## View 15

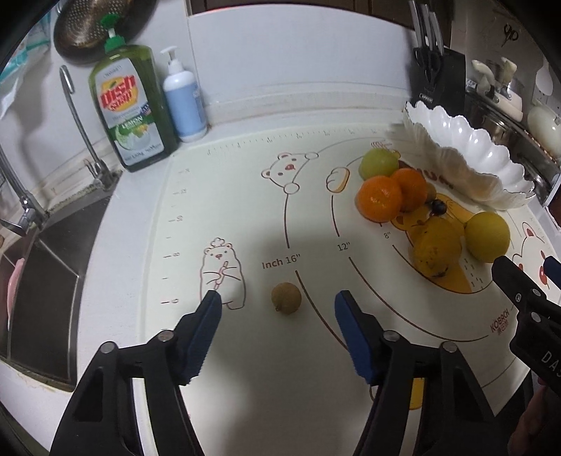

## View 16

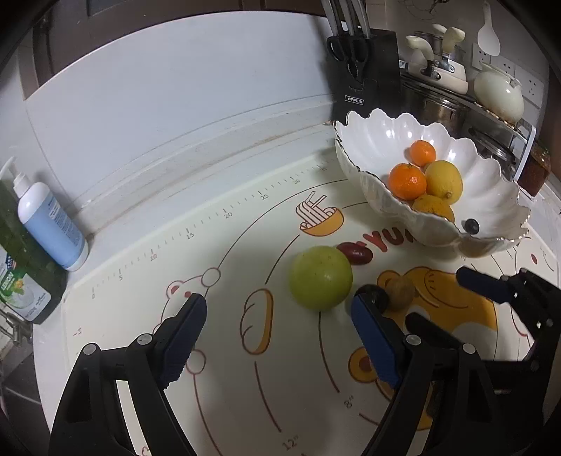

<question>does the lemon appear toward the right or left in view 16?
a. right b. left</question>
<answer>a</answer>
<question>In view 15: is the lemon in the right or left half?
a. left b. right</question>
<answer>b</answer>
